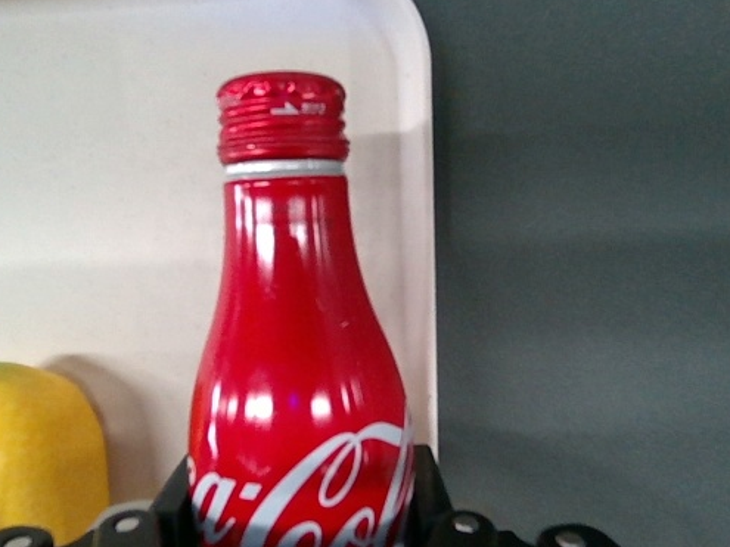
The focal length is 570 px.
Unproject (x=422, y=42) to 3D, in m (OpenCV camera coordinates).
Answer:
(0.017, -0.069, 0.169)

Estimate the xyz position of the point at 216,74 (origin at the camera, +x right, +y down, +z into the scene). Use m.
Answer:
(-0.047, -0.063, 0.178)

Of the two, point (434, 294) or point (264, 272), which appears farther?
point (434, 294)

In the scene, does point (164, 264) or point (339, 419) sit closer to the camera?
point (339, 419)

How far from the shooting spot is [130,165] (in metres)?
0.181

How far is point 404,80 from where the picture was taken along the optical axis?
176 mm

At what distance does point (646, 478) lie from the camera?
18.5 centimetres

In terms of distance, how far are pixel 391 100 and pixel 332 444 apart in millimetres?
113

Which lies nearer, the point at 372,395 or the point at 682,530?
the point at 372,395

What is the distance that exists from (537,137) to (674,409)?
9.6 centimetres

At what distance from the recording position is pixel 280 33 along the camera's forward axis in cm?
17.7

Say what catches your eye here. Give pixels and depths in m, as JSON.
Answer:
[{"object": "coke bottle", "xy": [297, 409], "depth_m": 0.105}]

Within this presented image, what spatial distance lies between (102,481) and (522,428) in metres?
0.133

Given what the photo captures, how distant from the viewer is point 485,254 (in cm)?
18.1

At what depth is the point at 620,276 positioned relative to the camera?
0.180m

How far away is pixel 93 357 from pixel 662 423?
18.7 cm

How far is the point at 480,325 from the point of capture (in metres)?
0.183

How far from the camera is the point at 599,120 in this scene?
0.177 metres
